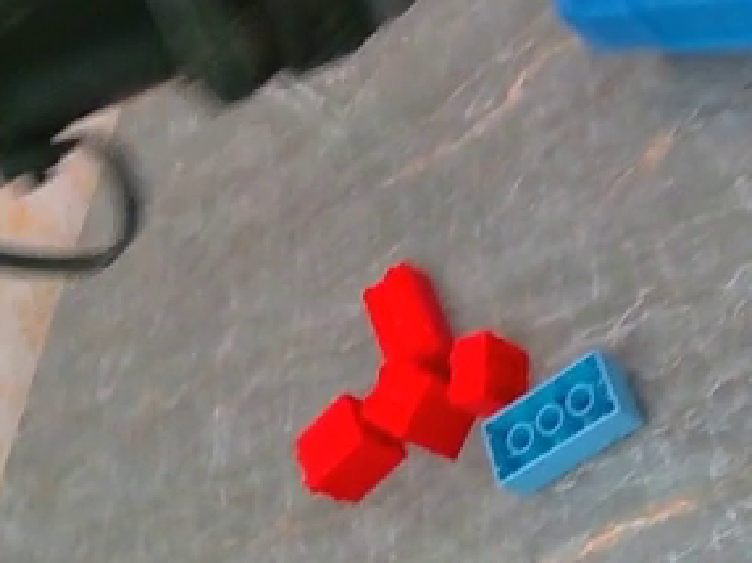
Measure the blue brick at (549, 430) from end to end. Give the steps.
Physical span ≈ 7.0 cm
Opposite edges: (492, 467), (628, 381)
Apparent span = √((628 − 492)² + (467 − 381)²) = 161 px
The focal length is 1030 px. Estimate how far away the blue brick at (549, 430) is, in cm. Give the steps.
Distance from the camera = focal length × physical span / apparent span = 1030 × 7.0 / 161 = 44.8 cm
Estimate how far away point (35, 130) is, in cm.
19.9
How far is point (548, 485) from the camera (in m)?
0.442
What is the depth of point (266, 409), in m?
0.584
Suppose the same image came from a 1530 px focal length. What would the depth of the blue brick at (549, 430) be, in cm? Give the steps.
Distance from the camera = focal length × physical span / apparent span = 1530 × 7.0 / 161 = 66.5 cm
